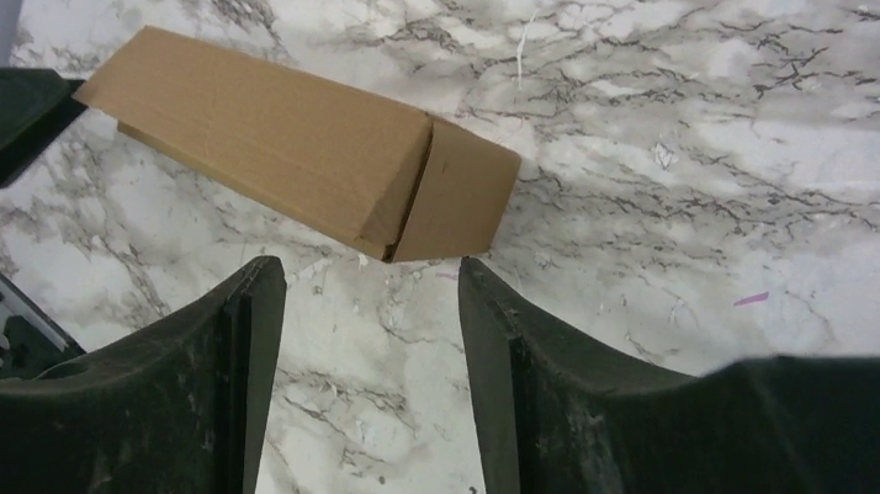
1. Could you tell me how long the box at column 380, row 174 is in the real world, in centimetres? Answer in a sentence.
I'd guess 20.8cm.
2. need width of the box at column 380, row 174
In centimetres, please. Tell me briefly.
Somewhere near 5.2cm.
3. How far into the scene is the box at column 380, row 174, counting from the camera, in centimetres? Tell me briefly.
Roughly 17.7cm.
